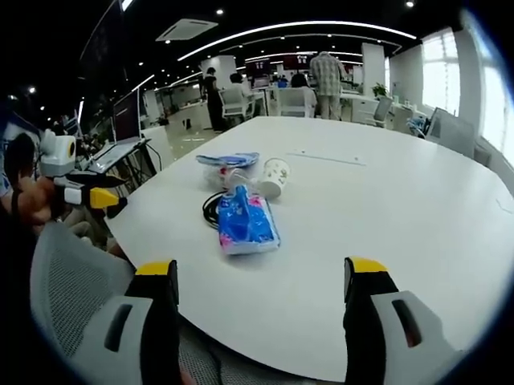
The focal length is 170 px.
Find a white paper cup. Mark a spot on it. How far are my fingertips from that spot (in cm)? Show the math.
Where the fingertips would meet: pixel (273, 258), depth: about 12.8 cm
White paper cup: pixel (277, 170), depth: about 39.1 cm
Forward = object depth - fingertip depth = 39.1 - 12.8 = 26.3 cm
Right of the fingertips: about 3.0 cm
Down from the fingertips: about -10.0 cm
Distance = sqrt(forward^2 + right^2 + down^2) = sqrt(26.3^2 + 3.0^2 + (-10.0)^2) = 28.3 cm
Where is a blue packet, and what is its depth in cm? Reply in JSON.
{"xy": [246, 228], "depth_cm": 28.1}
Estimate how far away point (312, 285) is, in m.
0.21
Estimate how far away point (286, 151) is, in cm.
60.1
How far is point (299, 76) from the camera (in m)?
2.20
